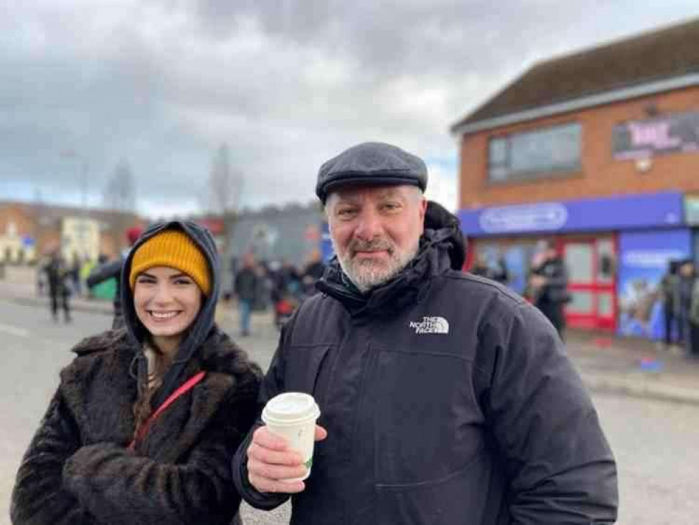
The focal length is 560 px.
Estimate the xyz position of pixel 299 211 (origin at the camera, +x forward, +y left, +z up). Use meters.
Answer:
(22.08, 1.97, 2.01)

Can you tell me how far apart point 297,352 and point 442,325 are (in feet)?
1.59

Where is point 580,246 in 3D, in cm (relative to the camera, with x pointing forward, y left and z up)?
(1468, -600, 43)

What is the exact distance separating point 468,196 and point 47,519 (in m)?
16.4

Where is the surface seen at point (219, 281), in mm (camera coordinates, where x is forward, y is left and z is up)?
(2039, 470, -70)

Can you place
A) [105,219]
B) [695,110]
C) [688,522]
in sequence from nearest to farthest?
1. [688,522]
2. [695,110]
3. [105,219]

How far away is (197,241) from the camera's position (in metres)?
1.99

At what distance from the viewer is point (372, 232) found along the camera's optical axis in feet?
5.38

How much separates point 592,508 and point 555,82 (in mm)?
16879

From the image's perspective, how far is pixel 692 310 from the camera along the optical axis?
10.2m

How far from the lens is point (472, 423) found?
1476 mm

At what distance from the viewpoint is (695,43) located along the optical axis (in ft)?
45.2

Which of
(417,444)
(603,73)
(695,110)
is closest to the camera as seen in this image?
(417,444)

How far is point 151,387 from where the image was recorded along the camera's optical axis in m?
1.93

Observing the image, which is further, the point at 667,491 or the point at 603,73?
the point at 603,73

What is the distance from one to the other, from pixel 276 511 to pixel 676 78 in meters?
13.9

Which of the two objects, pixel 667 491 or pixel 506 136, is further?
pixel 506 136

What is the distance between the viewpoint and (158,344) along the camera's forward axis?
205cm

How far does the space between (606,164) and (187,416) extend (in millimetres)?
14403

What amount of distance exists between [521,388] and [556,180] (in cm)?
1473

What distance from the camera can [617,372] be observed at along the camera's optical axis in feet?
29.0

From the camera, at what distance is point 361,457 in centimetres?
149

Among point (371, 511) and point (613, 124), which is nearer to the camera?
point (371, 511)
